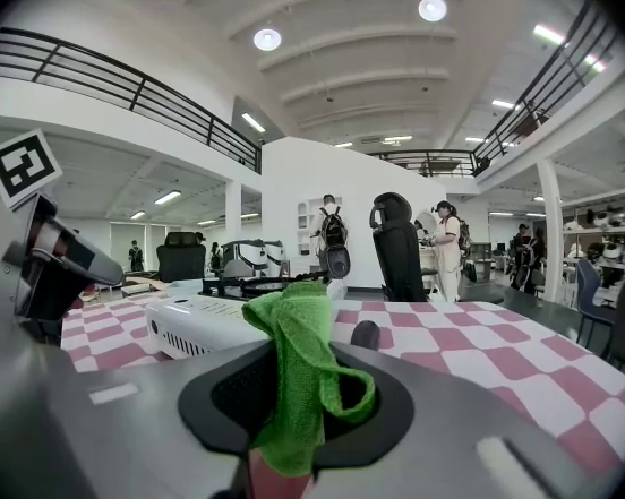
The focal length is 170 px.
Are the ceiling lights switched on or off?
Switched on
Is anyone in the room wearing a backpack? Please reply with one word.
Yes
From this vantage point, how far off is the point at (232, 213) in m? Round it.
3.2
What distance is the point at (360, 157) from the camera at in m? Round it.
3.2
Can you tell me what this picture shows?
A gripper holds a green cloth over a checkered table with a white appliance on it, in a large white hall where several people are standing.
